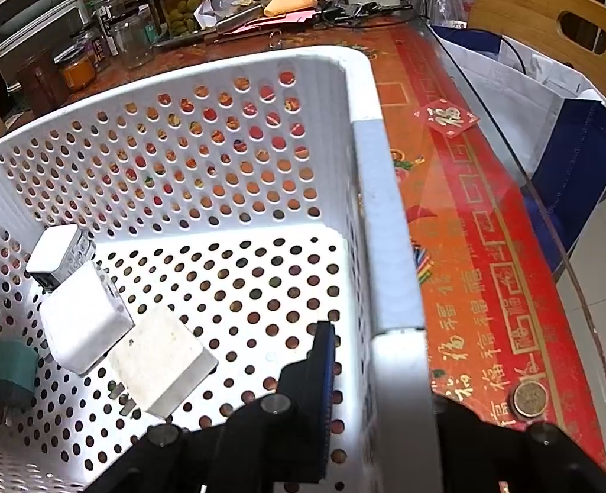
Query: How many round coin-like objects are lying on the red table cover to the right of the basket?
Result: Just one
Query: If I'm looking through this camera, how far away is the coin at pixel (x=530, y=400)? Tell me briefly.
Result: That's 15.4 centimetres.
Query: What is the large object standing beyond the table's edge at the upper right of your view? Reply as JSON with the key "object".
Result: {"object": "white and blue bag"}
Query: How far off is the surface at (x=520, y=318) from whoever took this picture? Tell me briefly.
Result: Looks like 18.7 centimetres.
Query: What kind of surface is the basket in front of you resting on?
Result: It is resting on a table with a red cover decorated with gold Chinese characters.
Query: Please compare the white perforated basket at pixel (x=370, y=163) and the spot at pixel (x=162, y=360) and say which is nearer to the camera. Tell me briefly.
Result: The white perforated basket, I think.
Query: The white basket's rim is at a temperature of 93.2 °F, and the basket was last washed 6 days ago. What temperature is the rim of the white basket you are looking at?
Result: The rim of the white basket is at 93.2 °F.
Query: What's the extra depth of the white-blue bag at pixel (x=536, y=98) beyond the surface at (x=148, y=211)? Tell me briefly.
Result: Looks like 11.9 centimetres.
